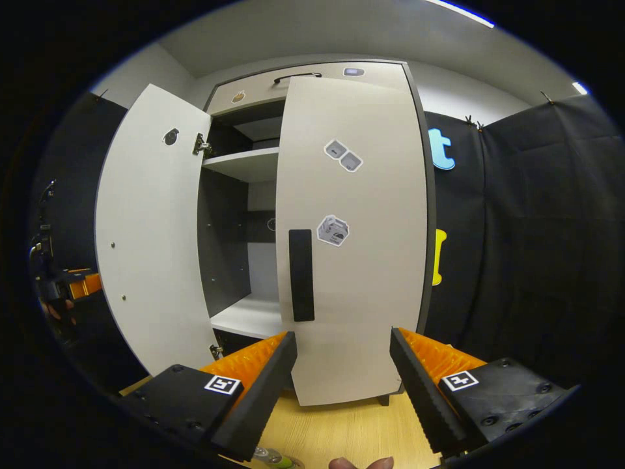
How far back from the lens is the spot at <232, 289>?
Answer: Roughly 61.3 cm from the viewpoint.
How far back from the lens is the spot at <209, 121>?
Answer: Roughly 40.3 cm from the viewpoint.
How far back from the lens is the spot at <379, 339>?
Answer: Roughly 33.6 cm from the viewpoint.
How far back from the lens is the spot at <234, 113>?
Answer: Roughly 41.9 cm from the viewpoint.
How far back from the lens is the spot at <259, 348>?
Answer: Roughly 11.5 cm from the viewpoint.
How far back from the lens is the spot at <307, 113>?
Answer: Roughly 31.9 cm from the viewpoint.
